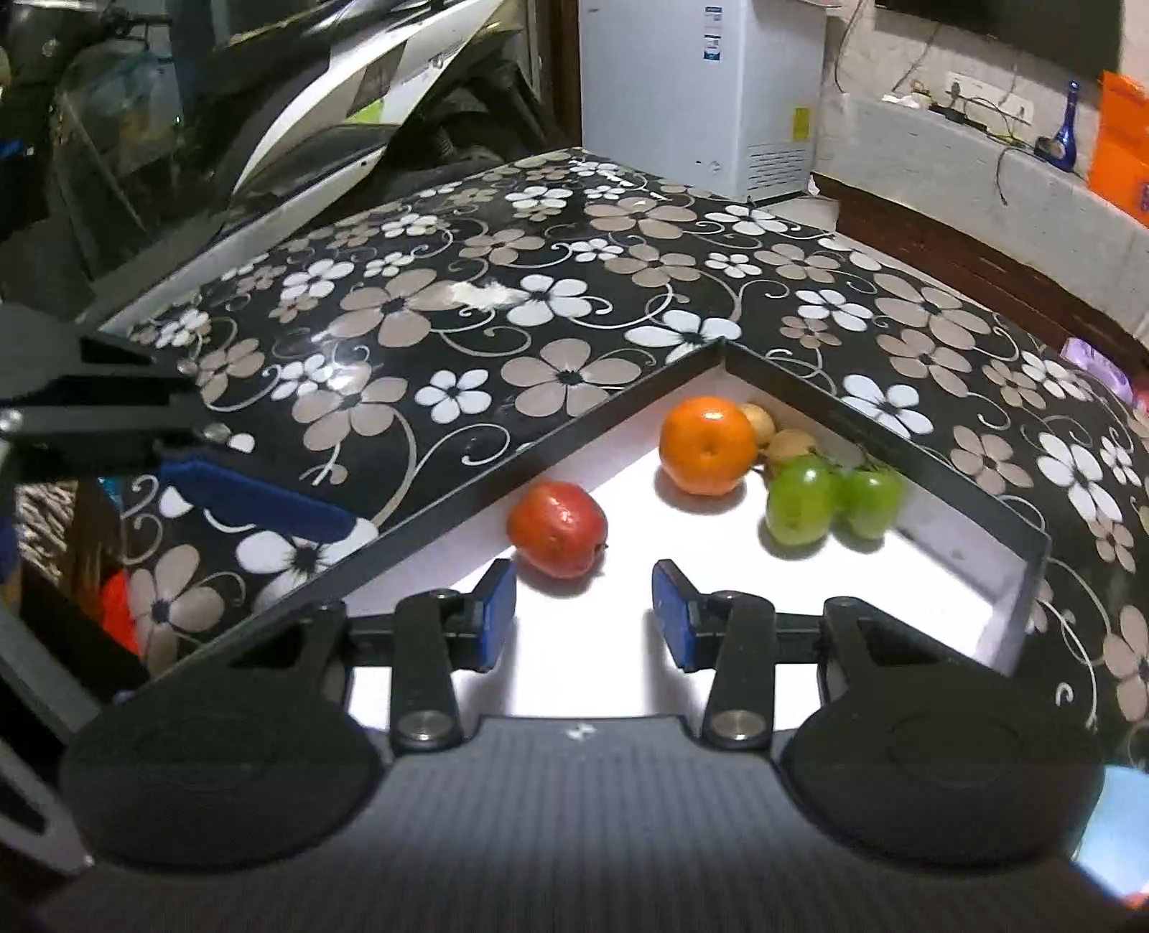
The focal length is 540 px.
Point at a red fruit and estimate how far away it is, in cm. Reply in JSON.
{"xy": [559, 530], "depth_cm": 17.6}
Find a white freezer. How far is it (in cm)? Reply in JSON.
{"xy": [701, 94], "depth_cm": 146.6}
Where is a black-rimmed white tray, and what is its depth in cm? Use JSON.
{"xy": [956, 575], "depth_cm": 17.8}
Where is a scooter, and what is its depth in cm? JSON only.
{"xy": [288, 108], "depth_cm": 75.2}
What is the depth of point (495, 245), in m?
0.418
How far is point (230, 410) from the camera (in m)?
0.279
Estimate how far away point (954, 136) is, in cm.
105.5
